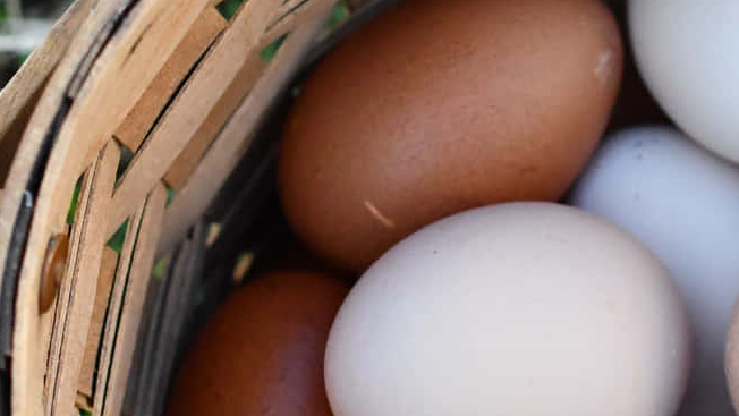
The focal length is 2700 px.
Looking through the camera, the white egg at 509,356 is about 40.8 centimeters away.
